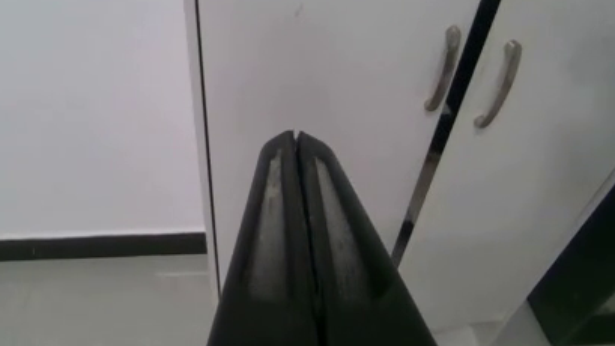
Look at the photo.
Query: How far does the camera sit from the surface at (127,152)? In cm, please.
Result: 82.4
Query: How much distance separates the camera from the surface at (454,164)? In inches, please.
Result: 22.4
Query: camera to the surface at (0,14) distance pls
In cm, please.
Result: 62.5
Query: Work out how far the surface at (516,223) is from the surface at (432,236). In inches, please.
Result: 4.2
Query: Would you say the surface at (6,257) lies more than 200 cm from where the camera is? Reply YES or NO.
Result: NO.
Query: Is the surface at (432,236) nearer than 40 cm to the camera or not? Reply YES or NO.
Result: NO.
